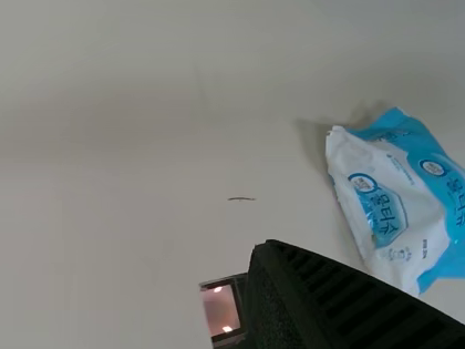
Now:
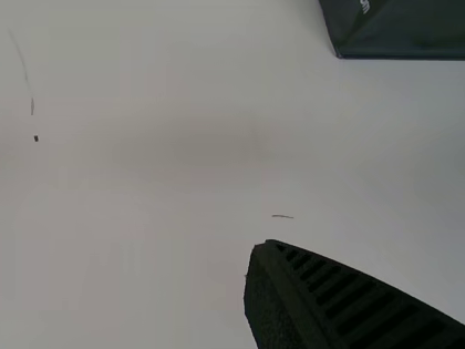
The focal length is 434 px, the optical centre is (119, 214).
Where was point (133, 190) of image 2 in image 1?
[39, 179]
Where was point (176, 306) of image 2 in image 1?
[112, 340]
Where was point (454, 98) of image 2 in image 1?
[424, 35]
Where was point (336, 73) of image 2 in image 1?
[294, 4]
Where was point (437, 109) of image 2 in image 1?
[407, 49]
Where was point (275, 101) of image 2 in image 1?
[223, 43]
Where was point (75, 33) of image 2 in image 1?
out of view
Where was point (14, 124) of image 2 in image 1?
out of view
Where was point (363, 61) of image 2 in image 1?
out of view
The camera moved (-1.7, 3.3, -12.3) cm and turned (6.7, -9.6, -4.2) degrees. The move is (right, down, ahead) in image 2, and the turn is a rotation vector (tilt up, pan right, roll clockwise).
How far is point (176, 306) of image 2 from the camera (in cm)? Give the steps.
Match in image 1: (112, 340)
Lens distortion: small
Without the rotation = (112, 340) rotated by (-6.7, 9.6, 4.2) degrees = (175, 401)
Shift in y = 401 - 306 = 95 px
Pixels from centre = 401 - 214 = 187 px
Depth = (focal length * move down - pixels from centre * move ahead) / shift = (434 * 3.3 - 187 * (-12.3)) / 95 = (1432.2 - (-2300.1)) / 95 = 3732.3 / 95 = 39.3 cm
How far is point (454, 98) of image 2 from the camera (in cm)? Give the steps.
Match in image 1: (424, 35)
Lens distortion: small
Without the rotation = (424, 35) rotated by (-6.7, 9.6, 4.2) degrees = (545, 98)
Shift in x = 545 - 454 = 91 px
Pixels from centre = 545 - 119 = 426 px
Depth = (focal length * move right - pixels from centre * move ahead) / shift = (434 * (-1.7) - 426 * (-12.3)) / 91 = (-737.8 - (-5239.8)) / 91 = 4502 / 91 = 49.5 cm
